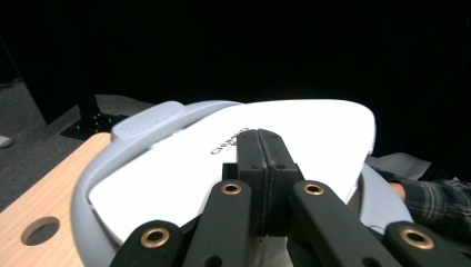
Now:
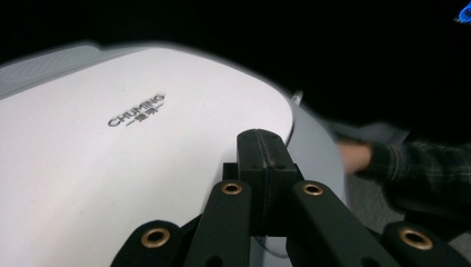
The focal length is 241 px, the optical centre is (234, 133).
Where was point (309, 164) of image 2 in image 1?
[382, 213]
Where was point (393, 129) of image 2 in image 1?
[413, 159]
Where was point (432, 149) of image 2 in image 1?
[467, 188]
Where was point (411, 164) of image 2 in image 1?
[447, 202]
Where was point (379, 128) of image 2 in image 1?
[398, 158]
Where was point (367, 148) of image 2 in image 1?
[401, 185]
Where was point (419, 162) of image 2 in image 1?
[455, 201]
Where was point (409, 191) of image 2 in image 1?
[446, 230]
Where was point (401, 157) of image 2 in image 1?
[436, 195]
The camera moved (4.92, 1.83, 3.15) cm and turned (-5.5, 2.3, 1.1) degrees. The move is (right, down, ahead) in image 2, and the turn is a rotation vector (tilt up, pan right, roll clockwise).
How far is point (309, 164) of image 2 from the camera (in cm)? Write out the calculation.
In image 1: (382, 213)
Lens distortion: small
Without the rotation = (382, 213) rotated by (5.5, -2.3, -1.1) degrees = (367, 184)
Parallax in x = 367 - 309 = 58 px
Pixels from centre = 367 - 234 = 133 px
Depth = (focal length * move right - pixels from centre * move ahead) / parallax = (241 * 4.92 - 133 * 3.15) / 58 = (1185.72 - 418.95) / 58 = 766.77 / 58 = 13.2 cm
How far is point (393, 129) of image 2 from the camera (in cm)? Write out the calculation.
In image 1: (413, 159)
Lens distortion: small
Without the rotation = (413, 159) rotated by (5.5, -2.3, -1.1) degrees = (398, 132)
Parallax in x = 398 - 393 = 5 px, too small to triangulate
Depth ~ 132.4 cm
